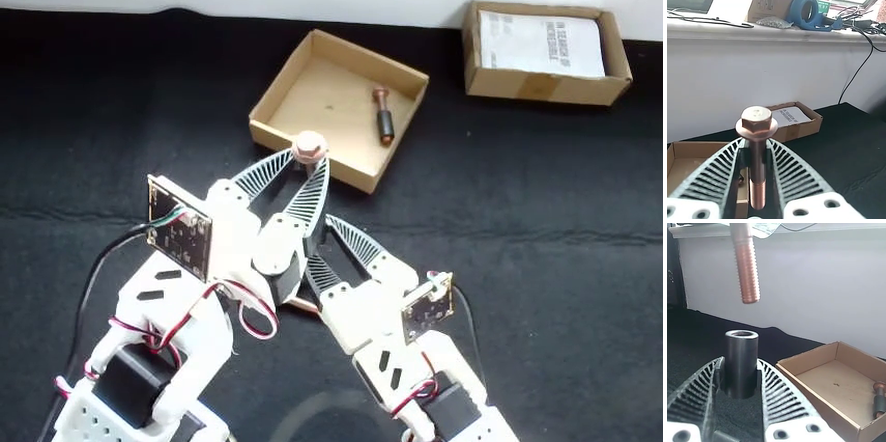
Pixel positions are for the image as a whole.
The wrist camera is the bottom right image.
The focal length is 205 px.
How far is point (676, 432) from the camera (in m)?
0.071
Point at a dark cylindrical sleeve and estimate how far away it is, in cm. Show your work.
Pixel: (741, 344)
Edge pixels: (737, 399), (742, 330)
Size in the image = √((742 − 737)² + (399 − 330)²) = 69 px
Real size ≈ 4.1 cm
Depth = focal length × real size / size in the image = 205 × 4.1 / 69 = 12.2 cm
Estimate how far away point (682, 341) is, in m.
0.529
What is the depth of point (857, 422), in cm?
27.7
